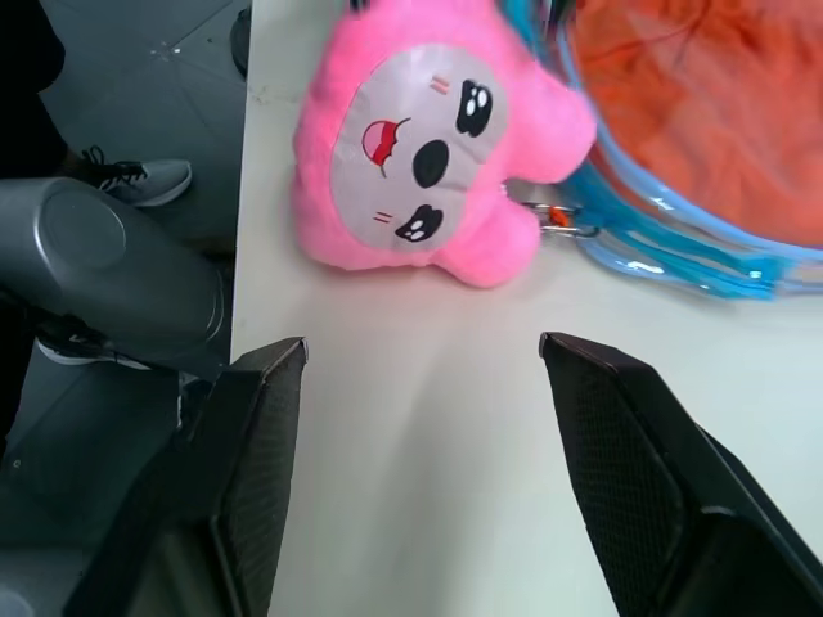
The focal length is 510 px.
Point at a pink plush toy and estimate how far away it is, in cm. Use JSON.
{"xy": [431, 160], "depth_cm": 14.4}
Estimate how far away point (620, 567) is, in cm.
7.1
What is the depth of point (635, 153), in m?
0.203
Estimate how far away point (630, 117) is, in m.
0.211
